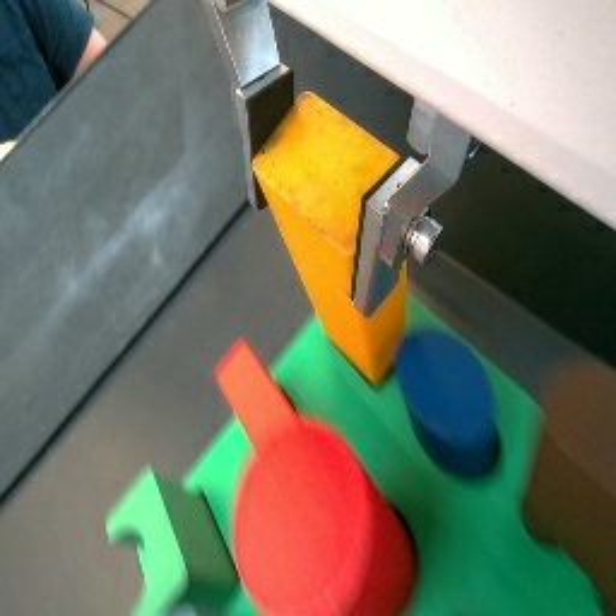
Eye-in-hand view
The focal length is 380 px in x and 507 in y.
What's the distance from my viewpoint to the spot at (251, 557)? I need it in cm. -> Approximately 12.7 centimetres.
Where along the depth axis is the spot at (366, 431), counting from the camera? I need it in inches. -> Approximately 9.0 inches.
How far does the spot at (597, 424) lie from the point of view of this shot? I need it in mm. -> Approximately 104 millimetres.
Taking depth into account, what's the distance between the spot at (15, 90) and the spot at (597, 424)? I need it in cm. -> Approximately 96.4 centimetres.
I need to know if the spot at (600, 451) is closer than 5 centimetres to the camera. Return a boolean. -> False
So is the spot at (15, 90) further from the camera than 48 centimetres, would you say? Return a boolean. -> True
